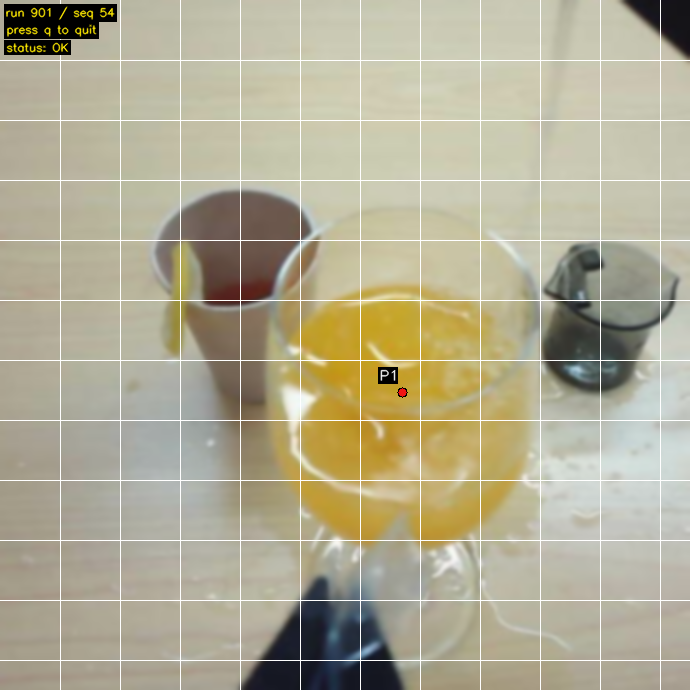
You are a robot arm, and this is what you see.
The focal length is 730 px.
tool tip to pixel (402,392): 104 mm.
